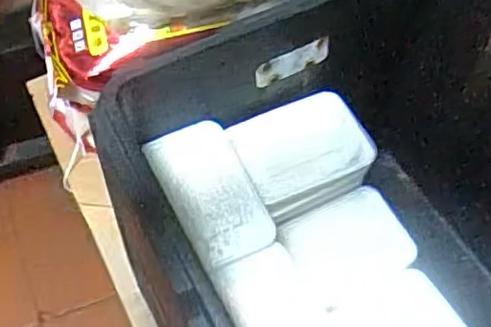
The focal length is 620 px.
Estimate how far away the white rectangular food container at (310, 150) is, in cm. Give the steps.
Opposite edges: (249, 178), (362, 125)
Real size ~ 15.5 cm
Size in pixels = sqrt((362 - 249)**2 + (178 - 125)**2) = 125 px
Distance from the camera = focal length * real size / size in pixels = 620 * 15.5 / 125 = 76.9 cm
